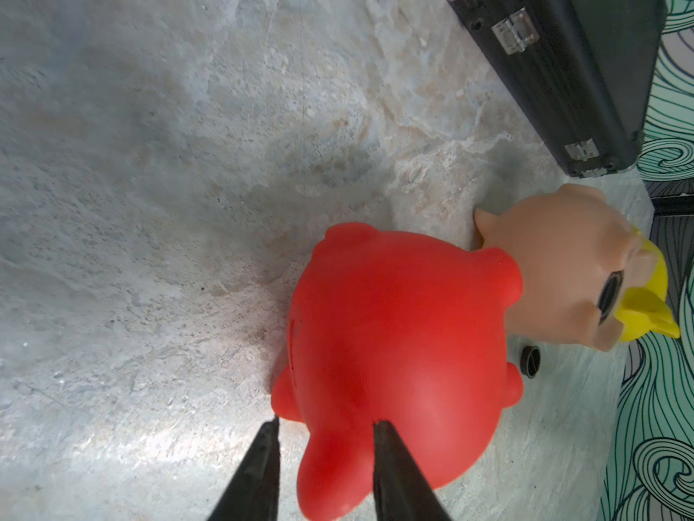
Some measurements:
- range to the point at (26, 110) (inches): 4.3
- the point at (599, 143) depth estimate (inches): 13.0
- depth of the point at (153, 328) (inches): 5.5
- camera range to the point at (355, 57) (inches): 7.9
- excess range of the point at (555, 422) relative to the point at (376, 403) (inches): 13.0
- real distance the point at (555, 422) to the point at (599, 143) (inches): 14.0
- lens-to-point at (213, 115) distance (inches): 5.9
